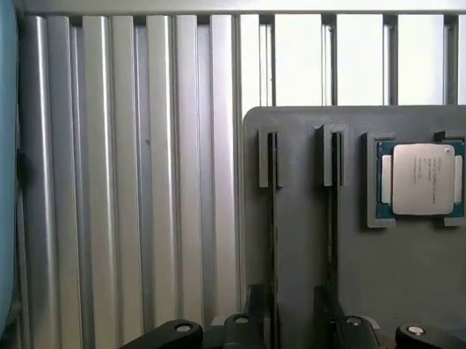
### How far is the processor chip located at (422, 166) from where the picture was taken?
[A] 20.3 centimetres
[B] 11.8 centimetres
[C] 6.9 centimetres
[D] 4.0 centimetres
A

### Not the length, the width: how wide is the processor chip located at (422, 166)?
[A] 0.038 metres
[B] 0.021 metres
A

